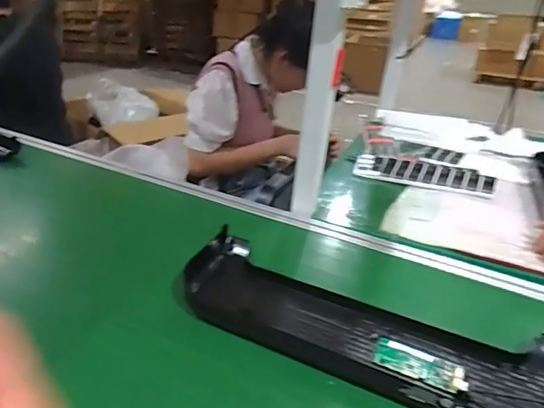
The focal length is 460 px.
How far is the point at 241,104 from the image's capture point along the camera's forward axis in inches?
50.79

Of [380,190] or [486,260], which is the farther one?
[380,190]

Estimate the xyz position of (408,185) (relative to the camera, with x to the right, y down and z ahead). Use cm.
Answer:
(28.4, -3.8, 105.3)

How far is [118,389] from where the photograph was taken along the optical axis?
2.147 feet

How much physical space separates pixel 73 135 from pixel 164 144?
508mm

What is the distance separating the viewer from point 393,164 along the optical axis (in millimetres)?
1132

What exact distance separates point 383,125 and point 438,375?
954 mm

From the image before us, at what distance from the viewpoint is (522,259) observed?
81.1 centimetres

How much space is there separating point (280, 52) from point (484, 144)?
0.57 metres

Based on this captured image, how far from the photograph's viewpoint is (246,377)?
30.38 inches

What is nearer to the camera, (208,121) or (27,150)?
(27,150)

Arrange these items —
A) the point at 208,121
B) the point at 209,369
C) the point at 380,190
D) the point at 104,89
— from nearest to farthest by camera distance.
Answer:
the point at 209,369, the point at 380,190, the point at 208,121, the point at 104,89

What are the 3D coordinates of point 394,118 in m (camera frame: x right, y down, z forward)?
(0.353, -0.254, 1.466)

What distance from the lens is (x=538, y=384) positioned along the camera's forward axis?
22.69 inches

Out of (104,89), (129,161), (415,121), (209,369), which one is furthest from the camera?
(104,89)

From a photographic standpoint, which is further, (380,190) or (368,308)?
(380,190)

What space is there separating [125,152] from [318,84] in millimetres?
1066

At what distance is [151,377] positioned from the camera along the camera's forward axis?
2.277ft

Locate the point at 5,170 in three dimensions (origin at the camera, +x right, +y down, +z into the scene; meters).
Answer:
(-0.665, -0.087, 1.054)

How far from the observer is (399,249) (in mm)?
834

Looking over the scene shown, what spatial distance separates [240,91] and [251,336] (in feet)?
2.72

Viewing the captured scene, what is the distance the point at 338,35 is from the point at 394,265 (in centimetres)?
39.0

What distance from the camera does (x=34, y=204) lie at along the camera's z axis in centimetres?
119.4
